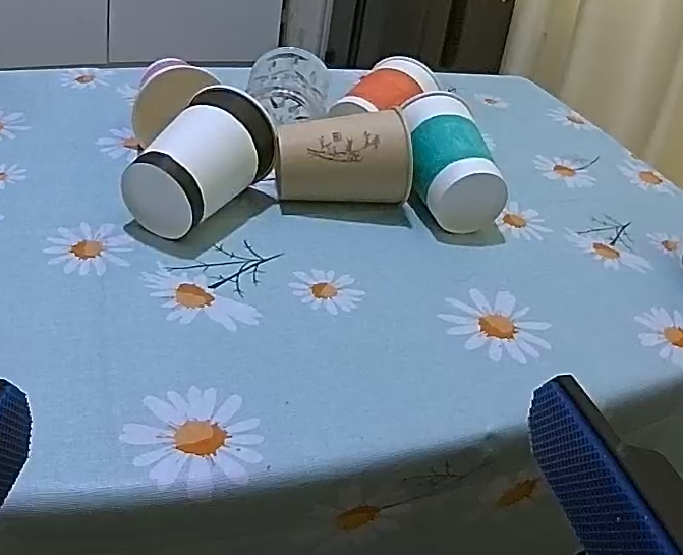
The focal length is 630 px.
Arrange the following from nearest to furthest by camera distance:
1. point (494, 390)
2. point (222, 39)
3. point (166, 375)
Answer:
1. point (166, 375)
2. point (494, 390)
3. point (222, 39)

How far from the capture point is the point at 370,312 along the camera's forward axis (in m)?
0.355

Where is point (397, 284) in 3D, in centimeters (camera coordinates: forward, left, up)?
(38.1, -3.4, -0.5)

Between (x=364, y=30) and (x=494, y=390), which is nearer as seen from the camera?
(x=494, y=390)

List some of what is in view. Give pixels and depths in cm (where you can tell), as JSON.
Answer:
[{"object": "pink-rimmed cup", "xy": [162, 98], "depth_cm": 42.6}, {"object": "teal-sleeved cup", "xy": [453, 161], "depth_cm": 41.5}, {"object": "clear glass", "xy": [286, 79]}, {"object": "brown paper cup", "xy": [341, 161], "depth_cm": 40.9}, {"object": "orange cup", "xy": [387, 86], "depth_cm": 49.5}, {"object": "blue daisy tablecloth", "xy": [77, 343], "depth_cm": 29.4}]

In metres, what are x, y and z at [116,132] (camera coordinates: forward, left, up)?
(0.483, 0.184, 0.117)

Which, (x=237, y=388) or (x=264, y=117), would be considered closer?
(x=237, y=388)

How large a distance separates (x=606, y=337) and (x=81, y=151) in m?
0.400

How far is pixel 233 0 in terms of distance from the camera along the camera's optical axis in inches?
64.67

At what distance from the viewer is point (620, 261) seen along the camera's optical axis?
0.445 metres

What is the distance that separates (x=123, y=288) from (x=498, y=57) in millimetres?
1341

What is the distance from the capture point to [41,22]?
1.485m

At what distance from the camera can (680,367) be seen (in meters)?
0.352

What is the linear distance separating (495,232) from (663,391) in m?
0.170

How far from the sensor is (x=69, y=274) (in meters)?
0.335

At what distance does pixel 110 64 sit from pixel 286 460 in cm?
165.8

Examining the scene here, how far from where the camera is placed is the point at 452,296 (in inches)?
14.88

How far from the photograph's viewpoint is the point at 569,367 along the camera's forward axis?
13.40 inches
